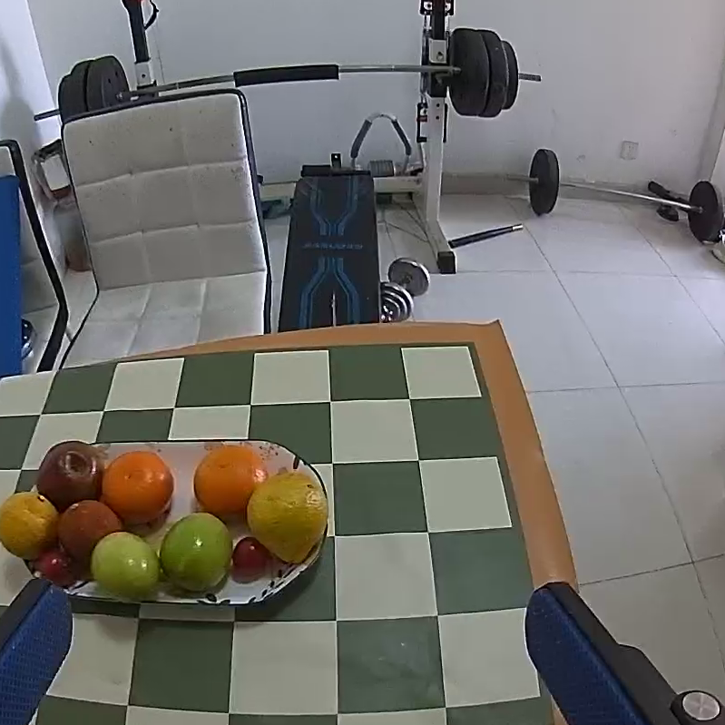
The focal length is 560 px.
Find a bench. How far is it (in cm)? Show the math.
Position in the image: (333, 246)
Edges: (287, 244), (378, 244)
Size in pixels = 378 − 287 = 91 px
Physical size ≈ 29.9 cm
Distance = focal length × physical size / size in pixels = 560 × 29.9 / 91 = 184.0 cm
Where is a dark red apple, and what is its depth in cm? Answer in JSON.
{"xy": [70, 473], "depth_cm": 45.6}
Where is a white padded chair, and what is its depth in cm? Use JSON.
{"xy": [165, 219], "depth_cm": 115.4}
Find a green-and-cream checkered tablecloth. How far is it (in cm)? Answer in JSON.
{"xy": [374, 672], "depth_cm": 39.5}
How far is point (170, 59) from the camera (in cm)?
182.9
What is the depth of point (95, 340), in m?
1.144
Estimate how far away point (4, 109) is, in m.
1.566
